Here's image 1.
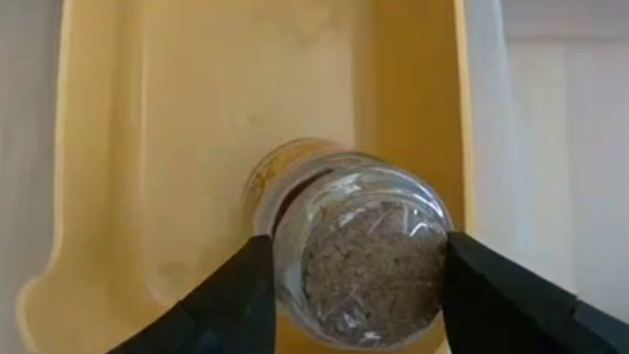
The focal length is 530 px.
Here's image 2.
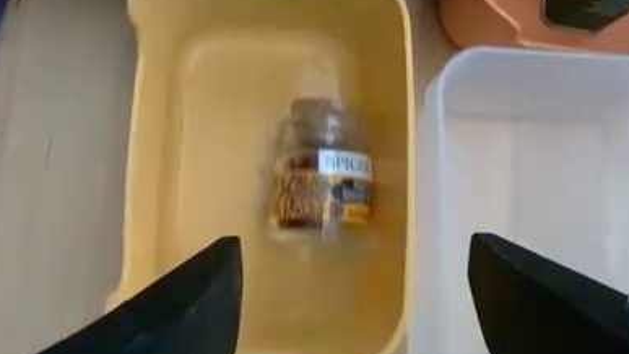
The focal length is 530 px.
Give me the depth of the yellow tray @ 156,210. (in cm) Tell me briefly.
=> The yellow tray @ 156,210 is at a depth of 22.4 centimetres.
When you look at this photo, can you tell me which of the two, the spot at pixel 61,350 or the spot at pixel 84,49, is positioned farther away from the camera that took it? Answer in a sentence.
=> When the spot at pixel 61,350 and the spot at pixel 84,49 are compared by camera distance, the farther is the spot at pixel 84,49.
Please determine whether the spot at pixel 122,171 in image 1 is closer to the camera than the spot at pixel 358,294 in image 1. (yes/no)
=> no
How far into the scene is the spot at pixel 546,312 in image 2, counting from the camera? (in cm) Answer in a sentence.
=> Seen from the camera, the spot at pixel 546,312 in image 2 lies at a depth of 7.9 centimetres.
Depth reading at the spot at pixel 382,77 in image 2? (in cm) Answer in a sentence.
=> The z-distance from the camera to the spot at pixel 382,77 in image 2 is 22.0 centimetres.
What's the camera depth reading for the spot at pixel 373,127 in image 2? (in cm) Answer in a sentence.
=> The camera's distance to the spot at pixel 373,127 in image 2 comes out to 22.6 centimetres.
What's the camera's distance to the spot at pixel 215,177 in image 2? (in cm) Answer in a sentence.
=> The spot at pixel 215,177 in image 2 lies at roughly 24.0 centimetres from the camera.
